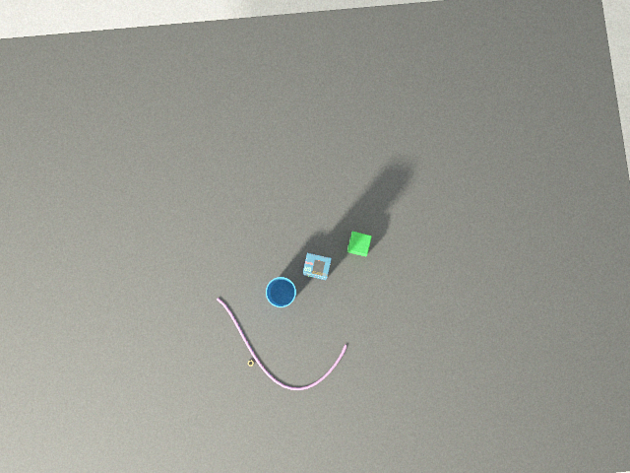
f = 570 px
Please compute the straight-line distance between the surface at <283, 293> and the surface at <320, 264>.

5.8 inches

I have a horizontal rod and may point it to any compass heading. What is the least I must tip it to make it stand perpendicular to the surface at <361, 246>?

89 deg

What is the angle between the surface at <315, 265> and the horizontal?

0 deg

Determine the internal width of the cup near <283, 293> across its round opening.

1.9 inches

